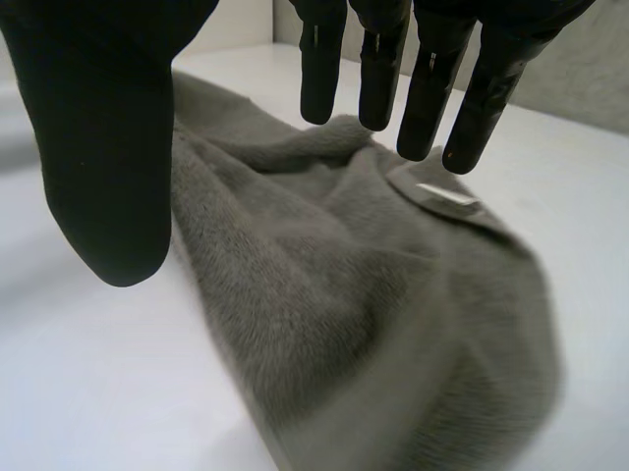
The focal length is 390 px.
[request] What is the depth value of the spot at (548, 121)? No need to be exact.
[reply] About 62 centimeters.
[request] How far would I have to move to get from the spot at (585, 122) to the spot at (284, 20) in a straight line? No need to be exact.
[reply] About 71 centimeters.
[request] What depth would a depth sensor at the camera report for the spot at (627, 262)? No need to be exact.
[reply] That's 37 centimeters.
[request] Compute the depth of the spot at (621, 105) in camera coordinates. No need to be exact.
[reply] Roughly 57 centimeters.
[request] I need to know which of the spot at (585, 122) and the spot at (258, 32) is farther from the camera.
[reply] The farther one is the spot at (258, 32).
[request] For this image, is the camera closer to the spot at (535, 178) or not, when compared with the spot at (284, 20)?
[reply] yes
